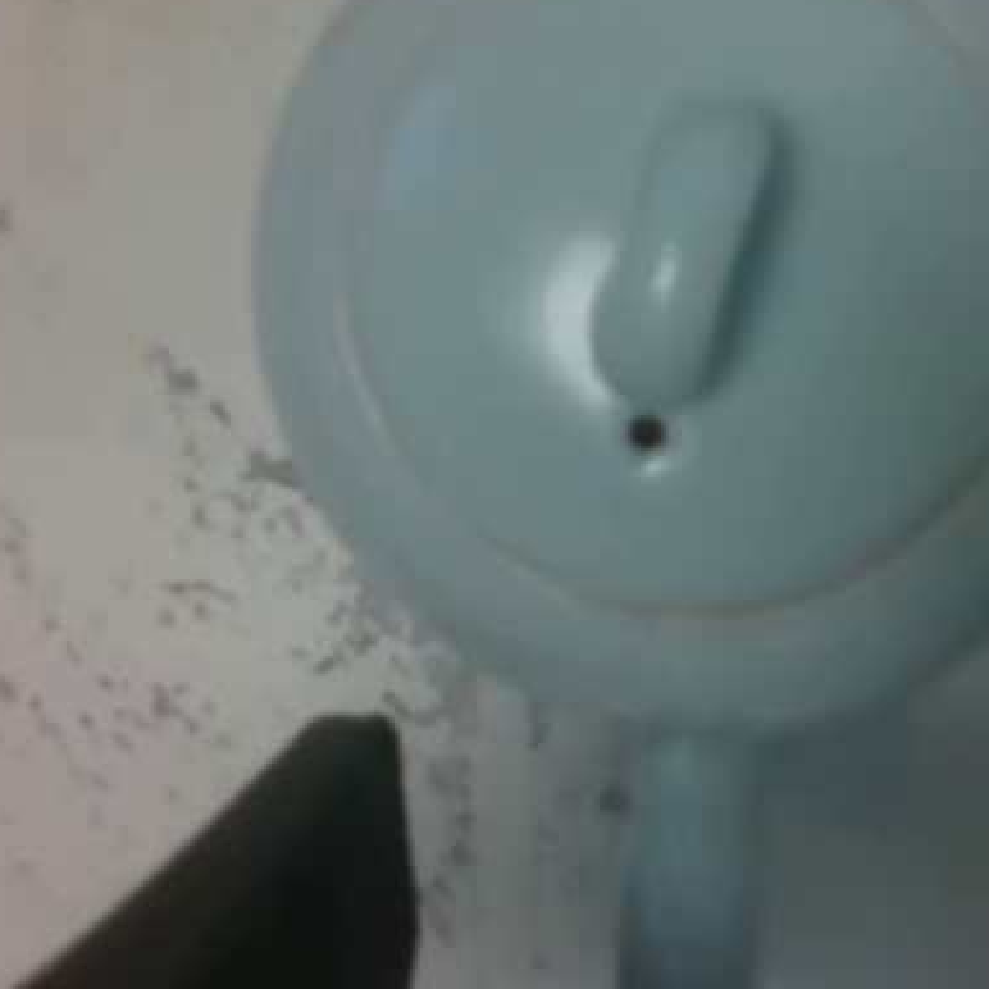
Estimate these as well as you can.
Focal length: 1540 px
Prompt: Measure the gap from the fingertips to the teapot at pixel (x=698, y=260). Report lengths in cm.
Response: 4.6

